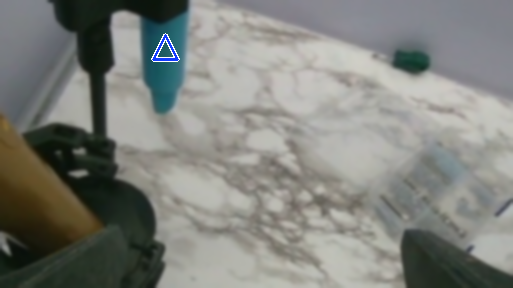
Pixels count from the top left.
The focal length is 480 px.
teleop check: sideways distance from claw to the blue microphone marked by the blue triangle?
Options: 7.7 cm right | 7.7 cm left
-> 7.7 cm left
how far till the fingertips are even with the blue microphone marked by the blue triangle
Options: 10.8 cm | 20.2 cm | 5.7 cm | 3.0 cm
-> 20.2 cm
